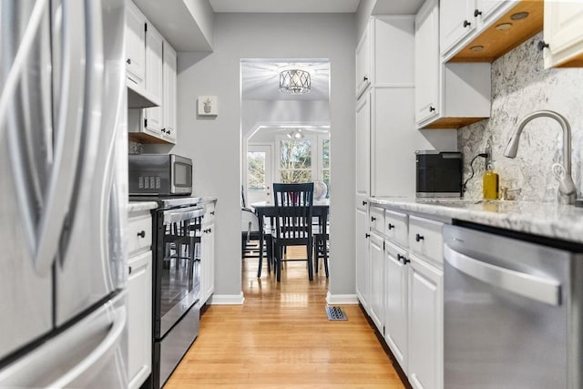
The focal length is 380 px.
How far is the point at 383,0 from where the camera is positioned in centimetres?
245

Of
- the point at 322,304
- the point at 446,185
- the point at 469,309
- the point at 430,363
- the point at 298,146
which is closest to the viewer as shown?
the point at 469,309

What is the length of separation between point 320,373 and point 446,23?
205 cm

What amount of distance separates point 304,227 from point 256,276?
81 cm

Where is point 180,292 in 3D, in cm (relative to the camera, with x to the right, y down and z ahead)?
(-63, 56, 214)

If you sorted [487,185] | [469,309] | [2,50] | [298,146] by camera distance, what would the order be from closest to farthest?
[2,50], [469,309], [487,185], [298,146]

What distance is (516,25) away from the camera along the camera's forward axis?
5.54ft

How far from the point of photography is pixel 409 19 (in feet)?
8.77

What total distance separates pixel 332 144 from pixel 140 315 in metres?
2.13

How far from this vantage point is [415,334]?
5.27 ft

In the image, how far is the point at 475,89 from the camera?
7.28ft

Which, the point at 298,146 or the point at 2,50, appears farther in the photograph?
the point at 298,146

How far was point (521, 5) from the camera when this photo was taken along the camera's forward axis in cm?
149

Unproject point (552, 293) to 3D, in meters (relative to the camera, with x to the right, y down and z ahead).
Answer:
(0.50, 0.19, 0.72)

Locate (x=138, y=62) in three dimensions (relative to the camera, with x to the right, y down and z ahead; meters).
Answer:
(-1.02, -0.89, 2.52)

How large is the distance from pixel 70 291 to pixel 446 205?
4.29 ft

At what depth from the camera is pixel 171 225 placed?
2.00 m

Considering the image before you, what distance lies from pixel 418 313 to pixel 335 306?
5.44 feet

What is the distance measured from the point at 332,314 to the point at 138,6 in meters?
2.60

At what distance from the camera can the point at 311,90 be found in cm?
609

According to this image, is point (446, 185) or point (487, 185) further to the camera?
point (446, 185)

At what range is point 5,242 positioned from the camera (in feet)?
1.75
